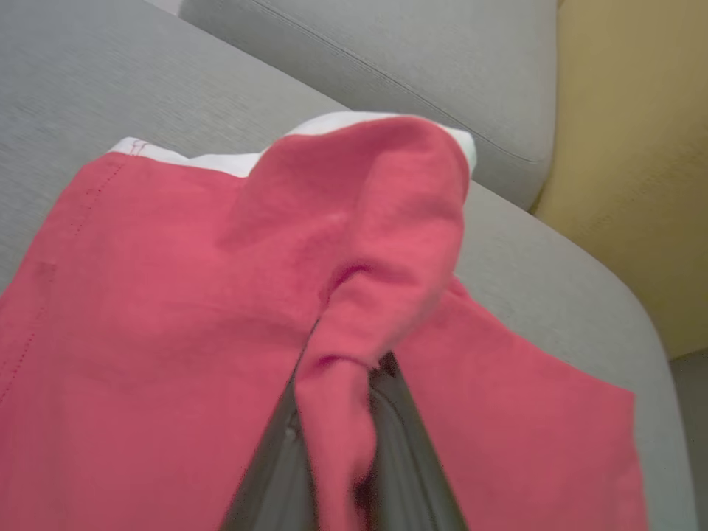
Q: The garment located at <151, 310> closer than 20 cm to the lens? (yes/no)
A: yes
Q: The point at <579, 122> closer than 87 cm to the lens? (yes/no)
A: yes
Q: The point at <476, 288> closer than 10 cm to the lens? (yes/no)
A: no
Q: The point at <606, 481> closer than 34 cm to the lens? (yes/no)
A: yes
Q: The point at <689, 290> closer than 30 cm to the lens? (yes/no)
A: no
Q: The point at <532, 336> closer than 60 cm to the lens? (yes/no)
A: yes
